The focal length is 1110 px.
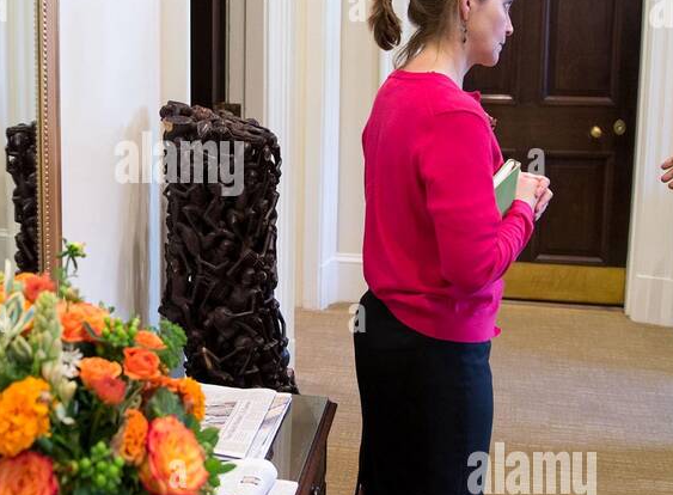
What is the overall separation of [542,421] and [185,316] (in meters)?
2.01

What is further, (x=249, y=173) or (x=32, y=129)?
(x=249, y=173)

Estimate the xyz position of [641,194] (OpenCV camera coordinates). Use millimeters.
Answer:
(1469, -263, 5697)

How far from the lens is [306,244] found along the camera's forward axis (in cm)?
564

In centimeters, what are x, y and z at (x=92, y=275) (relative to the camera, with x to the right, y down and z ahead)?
(-55, 6, 246)

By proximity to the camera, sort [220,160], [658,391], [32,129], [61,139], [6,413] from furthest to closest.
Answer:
[658,391] > [220,160] > [61,139] > [32,129] > [6,413]

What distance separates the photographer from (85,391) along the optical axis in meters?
1.12

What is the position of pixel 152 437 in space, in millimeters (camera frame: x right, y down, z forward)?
(-182, 187, 1090)

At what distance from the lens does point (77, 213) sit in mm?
2308

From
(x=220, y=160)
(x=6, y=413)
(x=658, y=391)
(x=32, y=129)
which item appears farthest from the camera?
(x=658, y=391)

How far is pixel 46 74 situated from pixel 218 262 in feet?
2.88

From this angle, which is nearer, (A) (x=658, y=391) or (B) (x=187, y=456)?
(B) (x=187, y=456)

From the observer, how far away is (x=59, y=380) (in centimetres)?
107

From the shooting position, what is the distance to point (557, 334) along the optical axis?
546 cm

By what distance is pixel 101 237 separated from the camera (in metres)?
2.47

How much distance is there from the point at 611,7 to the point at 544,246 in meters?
1.25

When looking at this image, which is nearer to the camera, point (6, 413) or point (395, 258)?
point (6, 413)

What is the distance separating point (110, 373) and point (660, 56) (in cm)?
490

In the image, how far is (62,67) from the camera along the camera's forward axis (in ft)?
7.17

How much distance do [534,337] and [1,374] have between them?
451 cm

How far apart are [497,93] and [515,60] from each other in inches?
7.5

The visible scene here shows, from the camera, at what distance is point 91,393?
43.9 inches

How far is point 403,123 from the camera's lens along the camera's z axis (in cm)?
194
